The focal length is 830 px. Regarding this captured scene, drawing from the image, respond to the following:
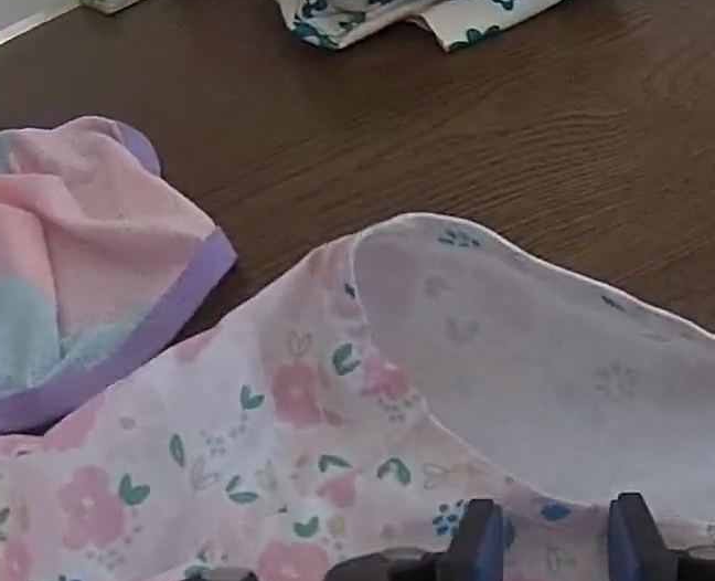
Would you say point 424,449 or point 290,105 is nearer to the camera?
point 424,449

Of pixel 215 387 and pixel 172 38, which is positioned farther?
pixel 172 38

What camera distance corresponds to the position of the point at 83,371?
0.237 metres

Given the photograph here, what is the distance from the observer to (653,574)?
0.327 ft

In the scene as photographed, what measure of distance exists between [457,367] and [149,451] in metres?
0.073

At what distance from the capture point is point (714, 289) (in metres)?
0.206

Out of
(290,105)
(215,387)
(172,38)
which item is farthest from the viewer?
(172,38)

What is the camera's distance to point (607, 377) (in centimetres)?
17.6

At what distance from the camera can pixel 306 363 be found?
0.188m

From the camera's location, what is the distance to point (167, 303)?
0.809 feet

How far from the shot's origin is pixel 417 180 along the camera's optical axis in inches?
10.81

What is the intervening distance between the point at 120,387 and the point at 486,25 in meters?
0.227

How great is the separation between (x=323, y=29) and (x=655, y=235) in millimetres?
195

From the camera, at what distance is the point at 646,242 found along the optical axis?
22.6 centimetres

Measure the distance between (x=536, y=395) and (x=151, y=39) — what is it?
348mm

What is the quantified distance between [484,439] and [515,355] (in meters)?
0.020

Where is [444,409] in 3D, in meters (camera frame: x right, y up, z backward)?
(0.019, -0.027, -0.183)

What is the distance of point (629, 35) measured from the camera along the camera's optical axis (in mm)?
319

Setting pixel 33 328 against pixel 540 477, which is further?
pixel 33 328

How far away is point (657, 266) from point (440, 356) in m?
0.076

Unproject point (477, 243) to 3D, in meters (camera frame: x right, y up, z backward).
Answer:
(0.026, 0.010, -0.178)

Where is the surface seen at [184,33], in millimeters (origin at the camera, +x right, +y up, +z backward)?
(-99, 139, -431)

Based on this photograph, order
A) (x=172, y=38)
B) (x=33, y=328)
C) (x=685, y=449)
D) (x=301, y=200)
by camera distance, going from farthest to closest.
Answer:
(x=172, y=38), (x=301, y=200), (x=33, y=328), (x=685, y=449)
